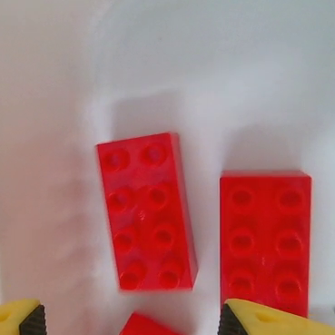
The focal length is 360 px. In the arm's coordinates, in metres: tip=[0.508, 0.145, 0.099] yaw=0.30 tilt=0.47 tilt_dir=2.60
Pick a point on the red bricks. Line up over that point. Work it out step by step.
Red bricks: at (145, 211)
Spot straight below the gripper: (172, 258)
Error right in the picture ≈ -0.011 m
Error up in the picture ≈ 0.018 m
Picture right, in the arm's axes = (cos(yaw), sin(yaw)) = (cos(0.30), sin(0.30)) = (0.955, 0.296)
Picture up, in the arm's axes = (-sin(yaw), cos(yaw)) = (-0.296, 0.955)
Move = error right × picture right + error up × picture up = -0.011 × (0.955, 0.296) + 0.018 × (-0.296, 0.955) = (-0.016, 0.014) m
Target = tip + move = (0.508, 0.145) + (-0.016, 0.014) = (0.492, 0.159) m
Distance to move = √((-0.016)² + 0.014²) = 0.021 m
Lined up to begin with (within 0.02 m)? 0.021 ≥ 0.02, so no
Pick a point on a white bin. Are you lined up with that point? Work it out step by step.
White bin: at (18, 58)
Spot straight below the gripper: (172, 258)
Error right in the picture ≈ -0.047 m
Error up in the picture ≈ 0.073 m
Picture right, in the arm's axes = (cos(yaw), sin(yaw)) = (cos(0.30), sin(0.30)) = (0.955, 0.296)
Picture up, in the arm's axes = (-sin(yaw), cos(yaw)) = (-0.296, 0.955)
Move = error right × picture right + error up × picture up = -0.047 × (0.955, 0.296) + 0.073 × (-0.296, 0.955) = (-0.066, 0.056) m
Target = tip + move = (0.508, 0.145) + (-0.066, 0.056) = (0.442, 0.201) m
Distance to move = √((-0.066)² + 0.056²) = 0.087 m
Lined up (within 0.02 m)? 0.087 ≥ 0.02, so no
